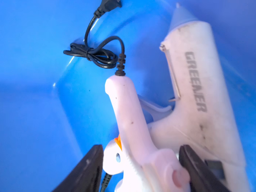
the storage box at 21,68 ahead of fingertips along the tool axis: 12 cm
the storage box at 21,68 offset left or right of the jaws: left 20 cm
